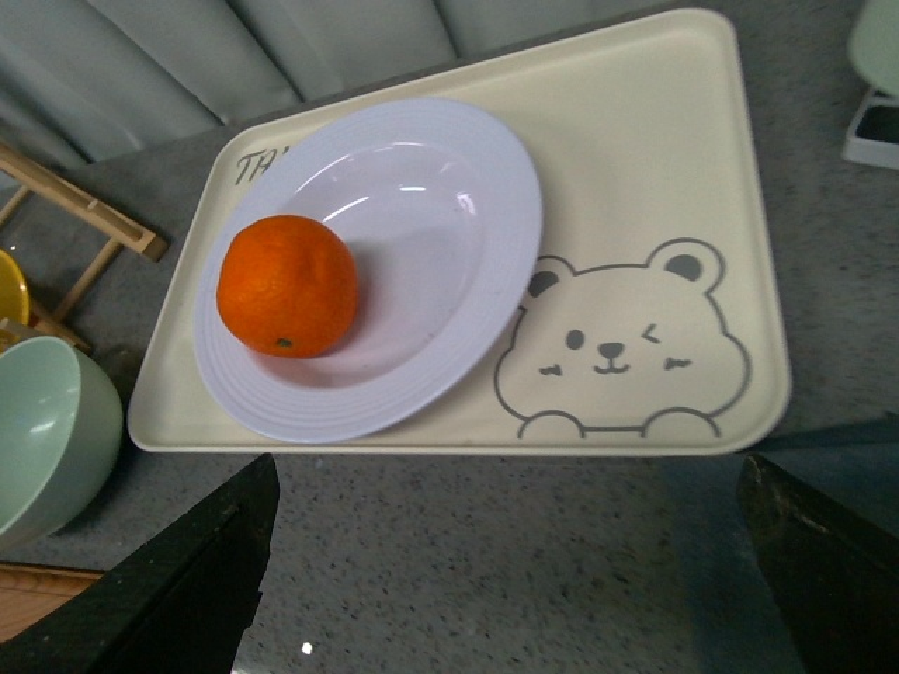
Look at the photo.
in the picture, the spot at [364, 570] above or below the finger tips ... below
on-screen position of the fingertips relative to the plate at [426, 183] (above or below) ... below
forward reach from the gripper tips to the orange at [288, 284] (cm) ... 18.1
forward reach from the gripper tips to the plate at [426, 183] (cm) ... 28.6
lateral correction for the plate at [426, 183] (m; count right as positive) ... -0.024
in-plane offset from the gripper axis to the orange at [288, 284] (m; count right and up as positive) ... -0.089, -0.044
